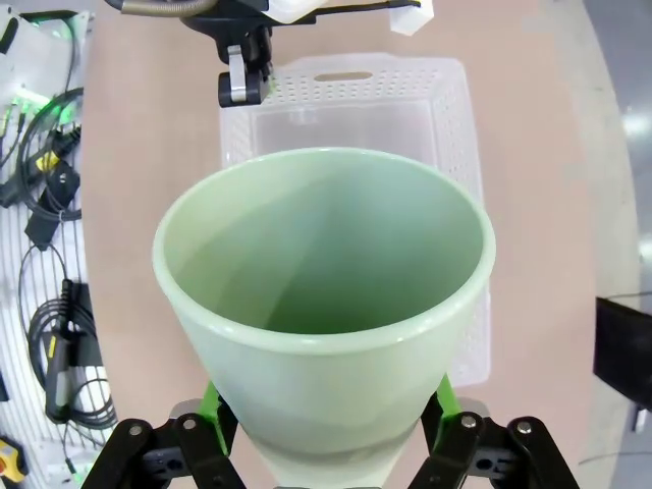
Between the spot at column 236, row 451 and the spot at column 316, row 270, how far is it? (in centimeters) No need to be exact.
Roughly 33 centimeters.
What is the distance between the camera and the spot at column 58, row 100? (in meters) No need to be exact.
It's roughly 0.46 meters from the lens.
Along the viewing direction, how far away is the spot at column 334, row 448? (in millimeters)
About 90 millimeters.
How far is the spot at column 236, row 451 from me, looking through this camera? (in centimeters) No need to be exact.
I'd say 37 centimeters.
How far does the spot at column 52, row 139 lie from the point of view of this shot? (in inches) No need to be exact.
Somewhere near 18 inches.
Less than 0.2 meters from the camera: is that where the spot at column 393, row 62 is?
no
